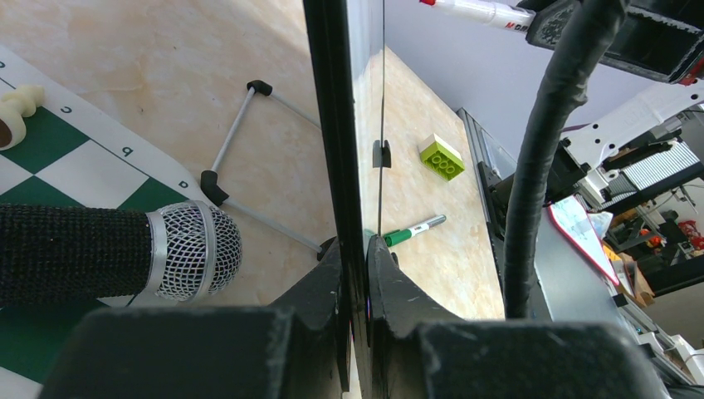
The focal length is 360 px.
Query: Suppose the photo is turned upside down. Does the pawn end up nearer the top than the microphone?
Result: no
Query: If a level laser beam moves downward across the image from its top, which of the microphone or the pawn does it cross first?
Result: the pawn
